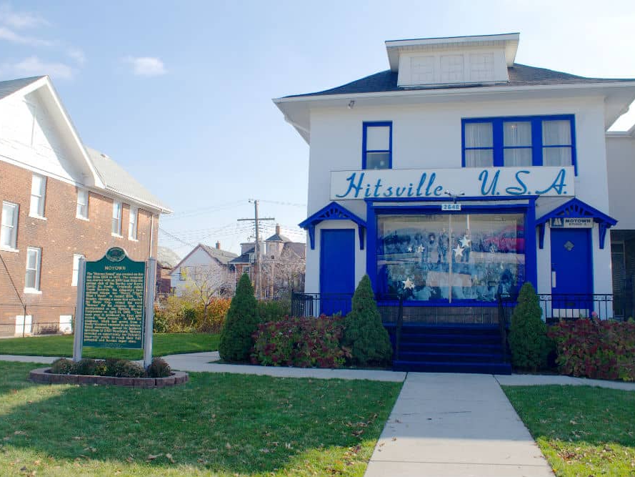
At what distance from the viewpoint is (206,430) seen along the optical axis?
7.27 m

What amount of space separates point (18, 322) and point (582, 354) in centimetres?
2047

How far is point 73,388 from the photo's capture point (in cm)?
921

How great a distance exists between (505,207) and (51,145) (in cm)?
1907

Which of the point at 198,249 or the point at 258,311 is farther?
the point at 198,249

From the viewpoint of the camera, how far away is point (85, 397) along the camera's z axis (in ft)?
28.5

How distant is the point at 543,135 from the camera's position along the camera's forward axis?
16.9 meters

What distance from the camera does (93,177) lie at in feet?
91.6

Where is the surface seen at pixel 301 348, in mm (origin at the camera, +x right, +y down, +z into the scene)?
(-346, 2418, 13561)

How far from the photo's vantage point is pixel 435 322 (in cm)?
1613

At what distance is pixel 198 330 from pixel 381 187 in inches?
469

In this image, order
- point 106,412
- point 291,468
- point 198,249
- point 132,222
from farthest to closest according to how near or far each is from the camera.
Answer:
point 198,249 > point 132,222 > point 106,412 > point 291,468

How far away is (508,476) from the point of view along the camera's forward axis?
5.90 meters

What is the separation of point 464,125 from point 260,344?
8571 mm

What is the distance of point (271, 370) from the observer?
41.1 ft

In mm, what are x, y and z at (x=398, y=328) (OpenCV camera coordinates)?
(1868, 2065, 14166)

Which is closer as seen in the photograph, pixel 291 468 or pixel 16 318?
pixel 291 468

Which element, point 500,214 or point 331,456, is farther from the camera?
point 500,214

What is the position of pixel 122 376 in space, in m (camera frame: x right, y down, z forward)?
(-3.14, 2.22, 9.91)

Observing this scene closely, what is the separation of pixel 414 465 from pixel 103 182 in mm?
25215

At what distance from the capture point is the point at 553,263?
16.3m

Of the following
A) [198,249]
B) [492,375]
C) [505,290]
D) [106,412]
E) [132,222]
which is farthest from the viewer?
[198,249]

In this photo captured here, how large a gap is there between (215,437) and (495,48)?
48.8 ft
